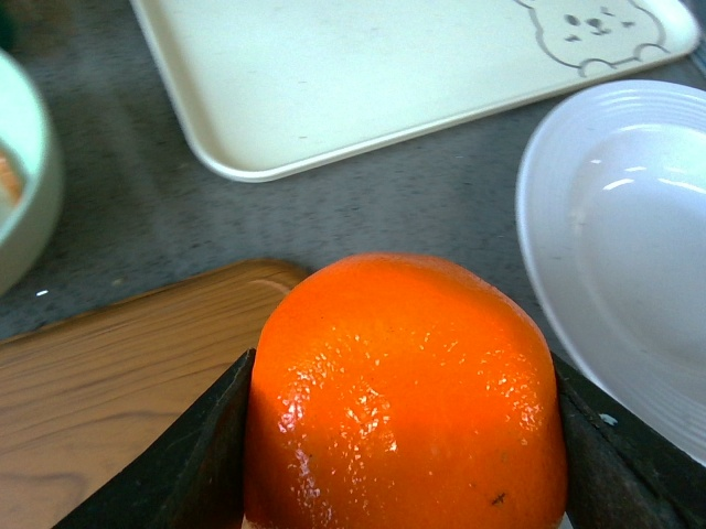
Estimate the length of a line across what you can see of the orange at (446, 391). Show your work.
Real size ≈ 5.8 cm
Endpoints: (250, 391), (555, 391)
Size in the image = 555 − 250 = 305 px
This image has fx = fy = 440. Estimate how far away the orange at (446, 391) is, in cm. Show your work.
Distance = focal length × real size ÷ size in the image = 440 × 5.8 ÷ 305 = 8.4 cm
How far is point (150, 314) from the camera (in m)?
0.188
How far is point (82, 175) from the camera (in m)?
0.217
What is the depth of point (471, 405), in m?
0.079
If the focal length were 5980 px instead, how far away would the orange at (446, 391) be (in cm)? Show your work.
Distance = focal length × real size ÷ size in the image = 5980 × 5.8 ÷ 305 = 113.7 cm
